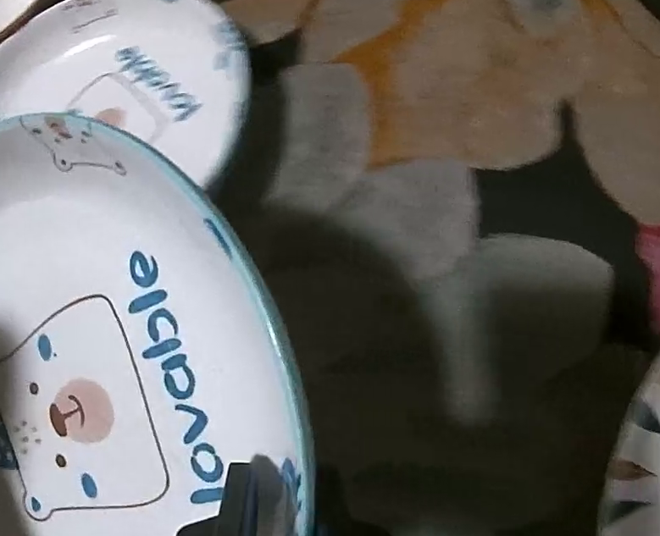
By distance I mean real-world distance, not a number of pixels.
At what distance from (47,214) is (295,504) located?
0.104 metres

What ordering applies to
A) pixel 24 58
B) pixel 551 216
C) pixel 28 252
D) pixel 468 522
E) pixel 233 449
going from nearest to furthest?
1. pixel 233 449
2. pixel 28 252
3. pixel 468 522
4. pixel 551 216
5. pixel 24 58

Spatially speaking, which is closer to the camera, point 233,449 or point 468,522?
point 233,449

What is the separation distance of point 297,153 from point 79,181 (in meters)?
0.136

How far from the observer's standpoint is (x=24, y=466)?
0.137 m

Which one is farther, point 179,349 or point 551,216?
point 551,216

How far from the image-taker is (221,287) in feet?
0.374

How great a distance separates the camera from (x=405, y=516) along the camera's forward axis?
0.663ft

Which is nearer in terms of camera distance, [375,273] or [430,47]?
[375,273]

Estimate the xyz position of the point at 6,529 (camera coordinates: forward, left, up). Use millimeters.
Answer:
(132, 108, -84)

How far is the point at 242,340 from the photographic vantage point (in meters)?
0.113

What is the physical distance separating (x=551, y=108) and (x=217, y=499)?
9.47 inches

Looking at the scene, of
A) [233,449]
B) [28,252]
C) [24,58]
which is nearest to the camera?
[233,449]

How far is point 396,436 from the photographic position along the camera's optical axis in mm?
212

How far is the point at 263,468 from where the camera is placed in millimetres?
109

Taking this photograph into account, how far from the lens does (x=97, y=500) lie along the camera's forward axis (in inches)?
5.04

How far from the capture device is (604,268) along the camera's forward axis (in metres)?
0.224

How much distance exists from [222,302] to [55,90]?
230 mm

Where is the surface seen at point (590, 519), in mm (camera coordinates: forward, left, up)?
(195, -122, -107)

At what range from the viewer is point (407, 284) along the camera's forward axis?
0.750ft

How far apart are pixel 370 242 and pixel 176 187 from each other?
0.453 feet

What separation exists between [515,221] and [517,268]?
0.023 m

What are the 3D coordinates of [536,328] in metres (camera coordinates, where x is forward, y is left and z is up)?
(0.219, -0.093, -0.024)
